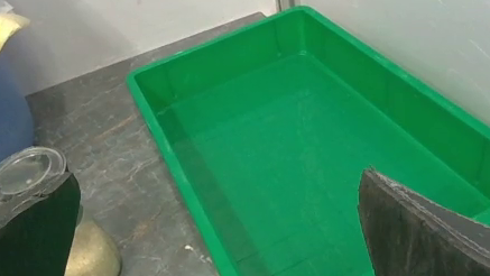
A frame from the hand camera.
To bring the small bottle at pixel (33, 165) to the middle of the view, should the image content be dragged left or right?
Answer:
right
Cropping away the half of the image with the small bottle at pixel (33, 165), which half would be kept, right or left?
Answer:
right
